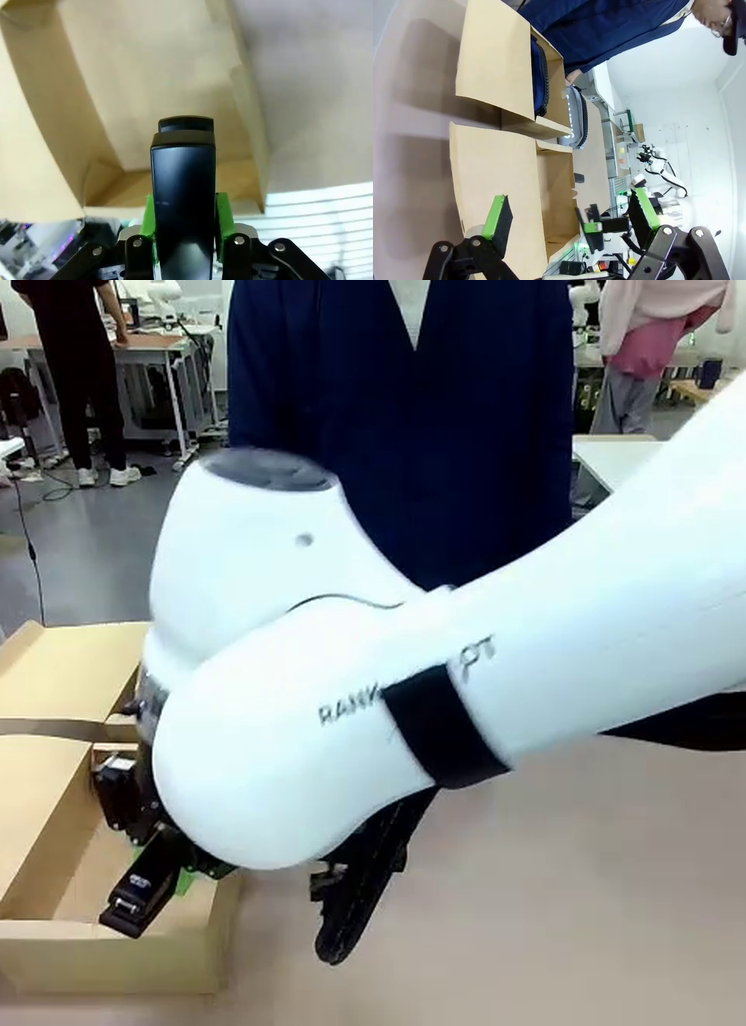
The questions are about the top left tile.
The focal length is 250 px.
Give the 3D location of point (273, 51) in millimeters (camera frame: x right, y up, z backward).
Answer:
(75, 76, -202)

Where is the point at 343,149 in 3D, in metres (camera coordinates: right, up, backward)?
(0.155, -0.008, -0.218)

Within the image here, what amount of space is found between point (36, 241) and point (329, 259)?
189.3 cm

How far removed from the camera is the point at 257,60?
0.210m

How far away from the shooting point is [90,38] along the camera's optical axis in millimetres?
246

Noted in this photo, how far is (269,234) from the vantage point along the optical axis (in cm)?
46.7

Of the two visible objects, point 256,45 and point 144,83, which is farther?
point 144,83

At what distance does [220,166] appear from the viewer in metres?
0.258

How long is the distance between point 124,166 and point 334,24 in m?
0.274

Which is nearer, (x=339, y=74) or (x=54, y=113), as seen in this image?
(x=339, y=74)

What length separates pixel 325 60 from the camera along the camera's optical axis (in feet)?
0.624

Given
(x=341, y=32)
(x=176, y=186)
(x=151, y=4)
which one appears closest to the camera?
(x=176, y=186)

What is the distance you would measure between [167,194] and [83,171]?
0.591ft

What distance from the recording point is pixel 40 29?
220 millimetres

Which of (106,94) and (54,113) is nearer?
(54,113)

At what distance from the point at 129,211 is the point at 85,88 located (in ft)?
0.487

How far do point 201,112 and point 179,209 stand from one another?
0.153 meters

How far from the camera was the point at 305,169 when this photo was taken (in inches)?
9.45

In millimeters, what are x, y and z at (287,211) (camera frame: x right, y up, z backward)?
(186, -129, -430)

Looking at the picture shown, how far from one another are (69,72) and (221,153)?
7.33 inches

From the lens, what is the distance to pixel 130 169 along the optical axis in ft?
1.007

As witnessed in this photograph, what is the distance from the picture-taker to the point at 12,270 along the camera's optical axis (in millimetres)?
1390

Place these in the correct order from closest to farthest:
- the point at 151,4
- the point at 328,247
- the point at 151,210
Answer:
the point at 151,210 < the point at 151,4 < the point at 328,247
